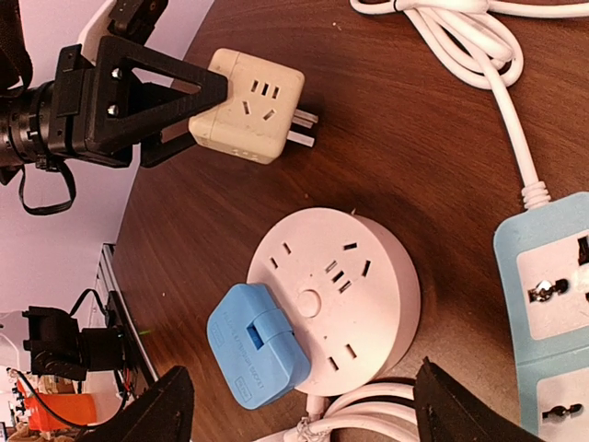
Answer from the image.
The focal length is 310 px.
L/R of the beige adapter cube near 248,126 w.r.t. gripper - left
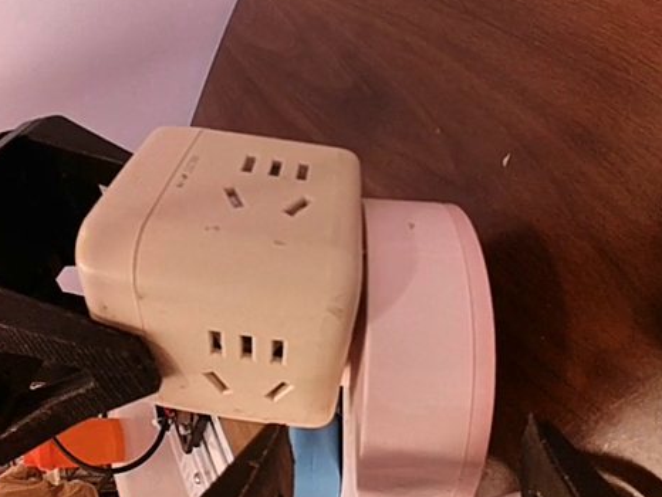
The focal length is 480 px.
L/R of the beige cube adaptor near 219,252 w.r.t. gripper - left
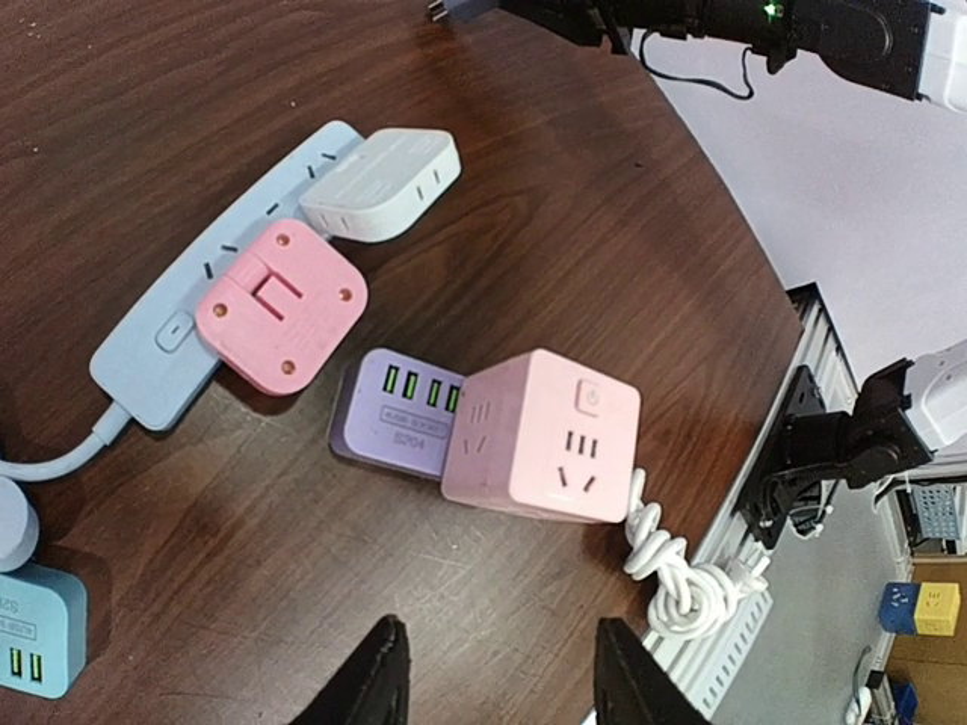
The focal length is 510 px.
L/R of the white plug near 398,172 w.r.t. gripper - left
